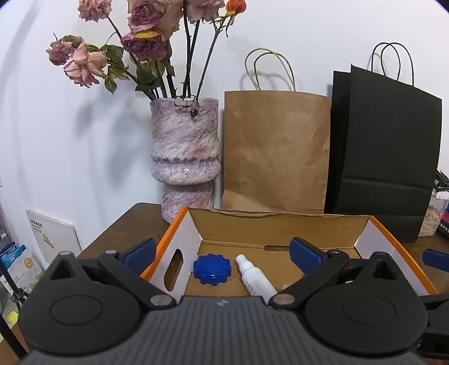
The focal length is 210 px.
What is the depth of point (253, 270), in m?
0.254
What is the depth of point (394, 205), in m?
0.306
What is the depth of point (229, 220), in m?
0.331
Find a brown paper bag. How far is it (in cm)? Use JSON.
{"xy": [276, 133], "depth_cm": 36.0}
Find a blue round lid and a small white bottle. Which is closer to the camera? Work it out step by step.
Blue round lid: at (212, 269), depth ≈ 26.7 cm
Small white bottle: at (254, 280), depth ≈ 23.8 cm
Depths: 23.8 < 26.7
Answer: small white bottle
